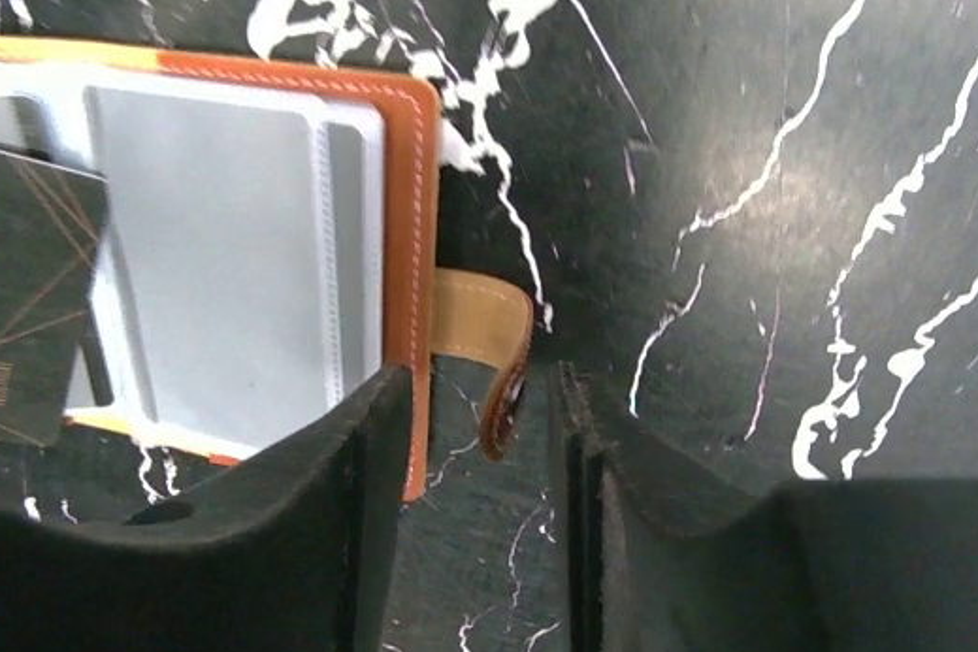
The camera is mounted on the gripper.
1. Sideways move to line up with the dark VIP card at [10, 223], please.
10 cm left.
